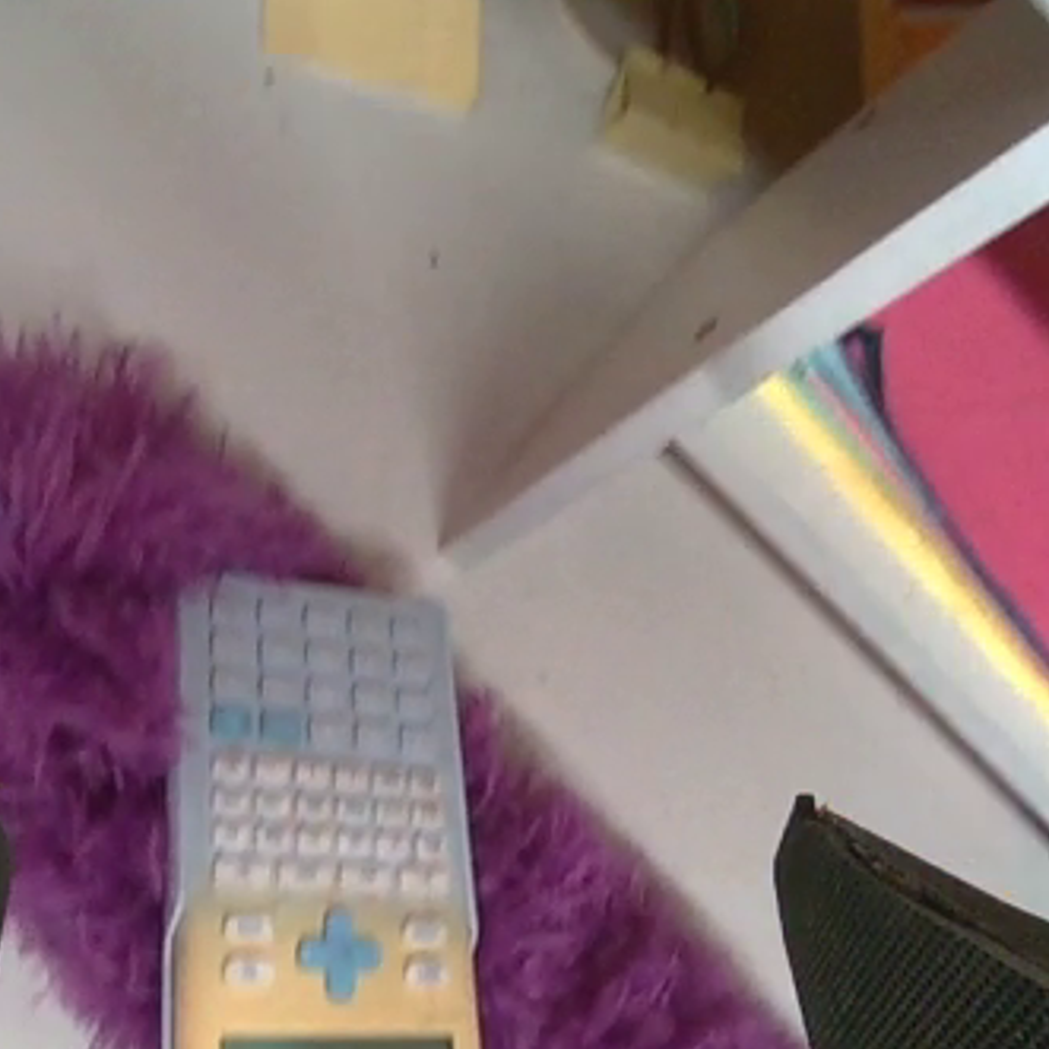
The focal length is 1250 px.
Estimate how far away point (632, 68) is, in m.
0.443
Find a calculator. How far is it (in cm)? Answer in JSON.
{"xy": [321, 1018], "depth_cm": 29.4}
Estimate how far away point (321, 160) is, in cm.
40.8
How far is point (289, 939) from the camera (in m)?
0.298
